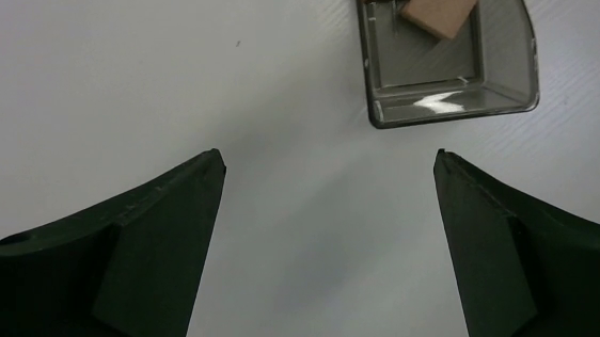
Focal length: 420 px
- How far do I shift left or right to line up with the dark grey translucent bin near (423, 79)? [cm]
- right 5.5 centimetres
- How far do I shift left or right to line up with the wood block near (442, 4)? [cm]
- right 5.8 centimetres
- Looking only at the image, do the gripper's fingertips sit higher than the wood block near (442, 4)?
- no
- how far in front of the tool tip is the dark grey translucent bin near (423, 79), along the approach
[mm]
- 95 millimetres
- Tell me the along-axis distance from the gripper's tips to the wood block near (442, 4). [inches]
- 3.9 inches
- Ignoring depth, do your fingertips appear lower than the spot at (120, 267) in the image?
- no
